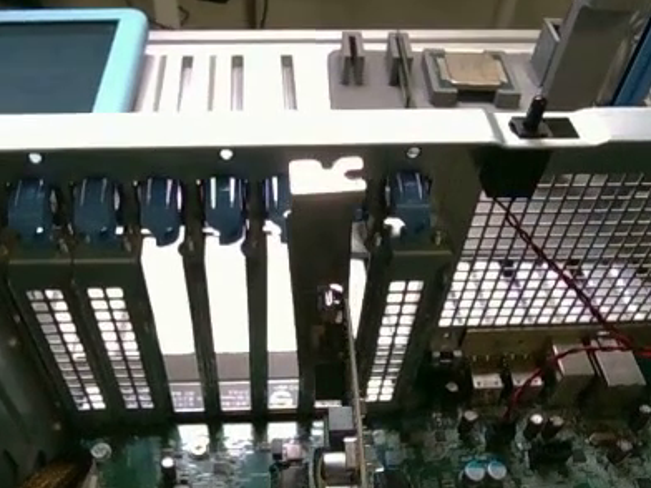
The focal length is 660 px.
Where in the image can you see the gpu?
(354, 415)

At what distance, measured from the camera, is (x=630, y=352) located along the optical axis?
0.29m

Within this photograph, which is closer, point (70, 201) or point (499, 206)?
point (70, 201)

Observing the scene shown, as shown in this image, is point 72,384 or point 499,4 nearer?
point 72,384

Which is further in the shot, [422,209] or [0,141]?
[422,209]

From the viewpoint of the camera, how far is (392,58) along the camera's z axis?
1.617 ft

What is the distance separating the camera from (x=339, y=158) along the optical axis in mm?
196

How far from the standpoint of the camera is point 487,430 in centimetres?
28.9

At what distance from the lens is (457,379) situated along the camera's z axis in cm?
30.0

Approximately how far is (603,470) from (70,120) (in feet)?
0.83

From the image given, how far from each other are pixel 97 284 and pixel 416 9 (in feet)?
7.37

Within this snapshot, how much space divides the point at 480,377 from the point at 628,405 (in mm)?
66

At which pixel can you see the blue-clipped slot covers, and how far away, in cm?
[98,213], 19.9 cm

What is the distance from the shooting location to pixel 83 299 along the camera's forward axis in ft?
0.70

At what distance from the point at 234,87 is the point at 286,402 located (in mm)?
280

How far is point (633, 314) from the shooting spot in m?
0.29

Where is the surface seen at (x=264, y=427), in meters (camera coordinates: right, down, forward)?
(-0.027, 0.081, 0.286)

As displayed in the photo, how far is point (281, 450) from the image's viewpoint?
0.28 metres

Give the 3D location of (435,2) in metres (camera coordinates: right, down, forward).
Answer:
(0.386, -0.850, 2.310)
